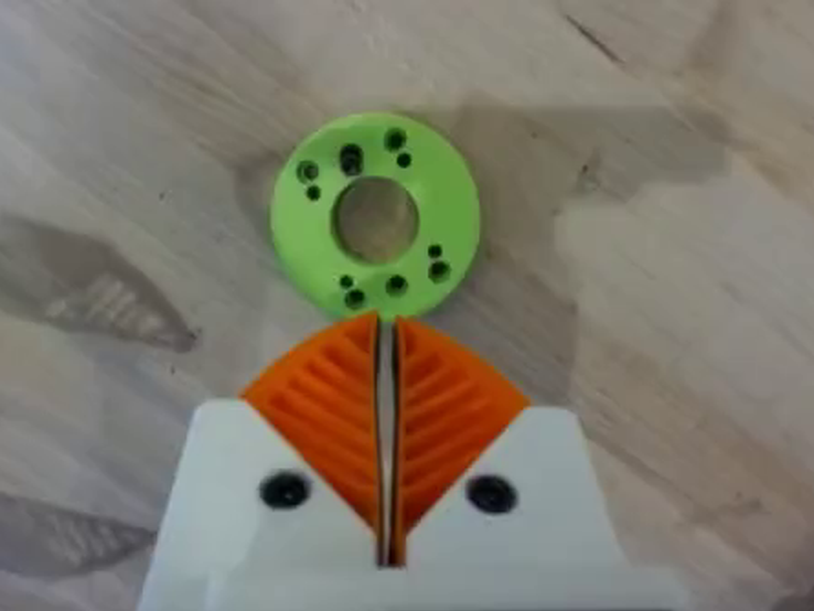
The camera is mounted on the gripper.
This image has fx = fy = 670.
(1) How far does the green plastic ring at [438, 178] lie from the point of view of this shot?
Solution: 275 mm.
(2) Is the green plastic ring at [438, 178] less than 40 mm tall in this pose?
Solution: yes
